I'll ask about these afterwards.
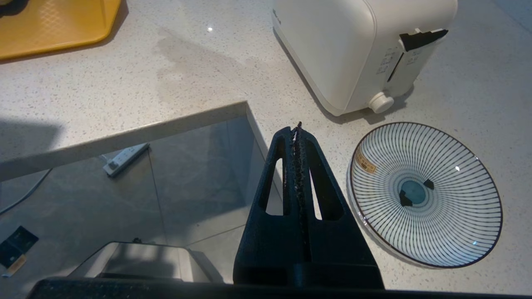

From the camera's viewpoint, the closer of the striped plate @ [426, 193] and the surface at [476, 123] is the striped plate @ [426, 193].
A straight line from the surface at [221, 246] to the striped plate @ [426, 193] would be 35.3 inches long.
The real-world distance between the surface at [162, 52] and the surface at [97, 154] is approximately 7.5 inches.
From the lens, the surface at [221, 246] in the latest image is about 43.0 inches away.
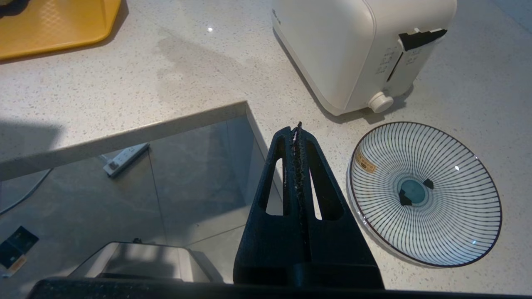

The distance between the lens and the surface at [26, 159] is 13.3 inches.
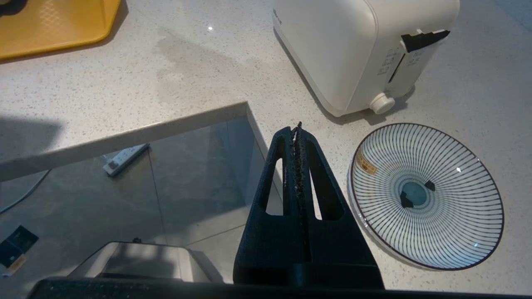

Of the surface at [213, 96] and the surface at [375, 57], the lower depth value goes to the surface at [375, 57].
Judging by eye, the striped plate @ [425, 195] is 14.4 inches from the camera.
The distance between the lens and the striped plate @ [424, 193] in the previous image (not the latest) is 14.5 inches.
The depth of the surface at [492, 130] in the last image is 16.7 inches.
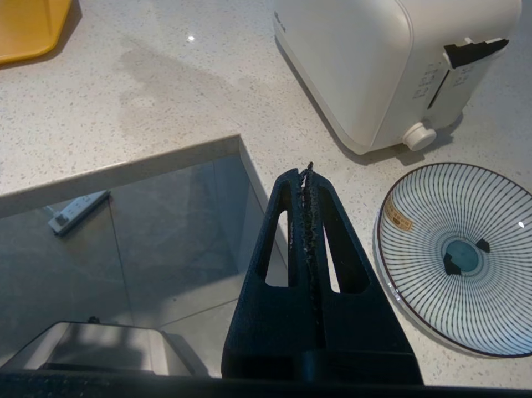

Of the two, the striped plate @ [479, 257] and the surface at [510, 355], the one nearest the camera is the surface at [510, 355].
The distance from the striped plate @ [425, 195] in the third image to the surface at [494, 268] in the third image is 4.4 inches.
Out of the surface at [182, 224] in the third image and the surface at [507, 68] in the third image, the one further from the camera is the surface at [182, 224] in the third image.
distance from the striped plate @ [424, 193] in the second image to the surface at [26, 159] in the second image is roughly 20.9 inches
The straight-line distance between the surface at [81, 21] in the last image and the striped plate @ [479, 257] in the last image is 22.2 inches.
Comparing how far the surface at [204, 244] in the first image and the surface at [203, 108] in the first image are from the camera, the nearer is the surface at [203, 108] in the first image.
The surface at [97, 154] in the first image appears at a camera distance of 14.7 inches.
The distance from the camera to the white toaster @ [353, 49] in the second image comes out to 11.3 inches.
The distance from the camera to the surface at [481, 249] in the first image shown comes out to 12.1 inches.
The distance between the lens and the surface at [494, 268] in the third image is 12.7 inches.
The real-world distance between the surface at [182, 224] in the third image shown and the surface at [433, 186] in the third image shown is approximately 38.7 inches.
